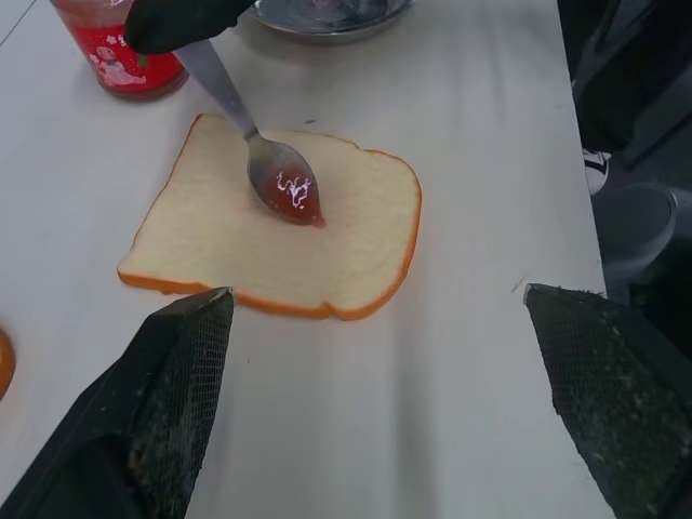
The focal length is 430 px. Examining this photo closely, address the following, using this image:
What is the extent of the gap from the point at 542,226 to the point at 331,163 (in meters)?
0.118

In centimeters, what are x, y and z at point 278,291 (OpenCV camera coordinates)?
(-3.1, 1.3, 20.3)

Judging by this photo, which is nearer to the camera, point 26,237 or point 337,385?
point 337,385

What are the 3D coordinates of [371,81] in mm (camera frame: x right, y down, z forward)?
(18, -119, 280)

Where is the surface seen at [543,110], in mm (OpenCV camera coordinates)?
(125, -96, 268)

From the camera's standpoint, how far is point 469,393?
18.9 cm

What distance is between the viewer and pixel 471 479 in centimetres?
17.3

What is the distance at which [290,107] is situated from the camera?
0.270 meters

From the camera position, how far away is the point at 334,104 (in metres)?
0.271

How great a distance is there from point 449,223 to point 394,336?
7.1 cm

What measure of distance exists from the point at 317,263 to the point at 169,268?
7.4 centimetres

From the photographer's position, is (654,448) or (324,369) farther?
(324,369)

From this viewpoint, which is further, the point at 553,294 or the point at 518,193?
the point at 518,193

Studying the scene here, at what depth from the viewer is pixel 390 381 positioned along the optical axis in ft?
0.628

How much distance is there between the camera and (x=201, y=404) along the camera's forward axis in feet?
0.252

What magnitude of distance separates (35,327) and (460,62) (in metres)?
0.293

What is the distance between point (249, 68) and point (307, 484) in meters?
0.252

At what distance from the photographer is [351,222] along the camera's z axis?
0.708 feet

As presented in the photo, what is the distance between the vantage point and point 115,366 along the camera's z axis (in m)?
0.066

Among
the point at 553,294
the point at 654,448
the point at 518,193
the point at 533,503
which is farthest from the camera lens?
the point at 518,193

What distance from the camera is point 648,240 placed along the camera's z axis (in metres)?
0.342

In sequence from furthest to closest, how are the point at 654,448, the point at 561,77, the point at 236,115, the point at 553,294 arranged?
the point at 561,77 > the point at 236,115 > the point at 553,294 > the point at 654,448

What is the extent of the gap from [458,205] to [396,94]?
0.299 feet
